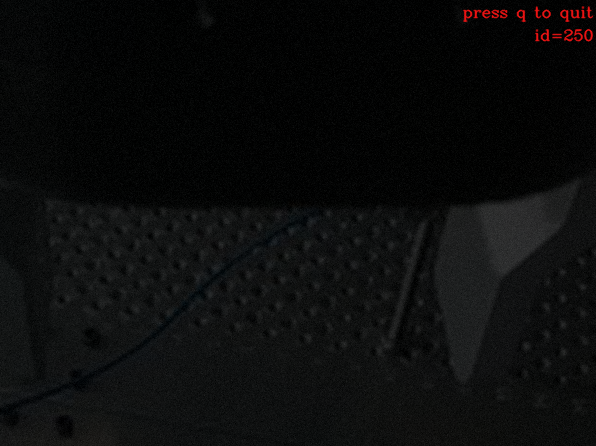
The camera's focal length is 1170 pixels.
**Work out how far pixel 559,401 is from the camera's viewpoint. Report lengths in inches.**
25.4 inches.

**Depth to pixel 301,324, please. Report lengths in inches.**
26.2 inches.

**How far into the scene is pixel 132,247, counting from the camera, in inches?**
27.3 inches.

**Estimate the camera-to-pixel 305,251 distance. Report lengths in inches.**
27.7 inches.

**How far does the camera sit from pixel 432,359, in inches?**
25.9 inches.

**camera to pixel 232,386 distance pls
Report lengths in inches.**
24.8 inches.

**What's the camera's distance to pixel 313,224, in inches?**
28.3 inches.

